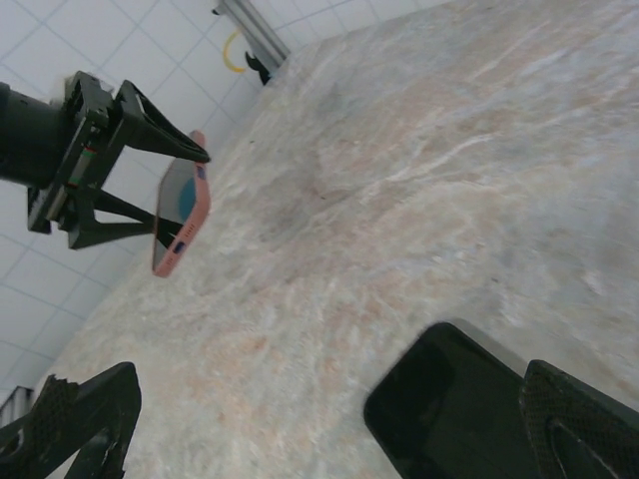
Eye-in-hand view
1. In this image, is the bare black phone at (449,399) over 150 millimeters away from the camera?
Yes.
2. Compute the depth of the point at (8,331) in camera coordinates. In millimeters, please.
605 millimeters.
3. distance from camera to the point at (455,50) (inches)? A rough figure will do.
15 inches.
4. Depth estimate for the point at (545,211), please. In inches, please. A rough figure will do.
9 inches.
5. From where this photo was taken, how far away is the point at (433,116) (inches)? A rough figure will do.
14 inches.
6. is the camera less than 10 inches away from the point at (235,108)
No.
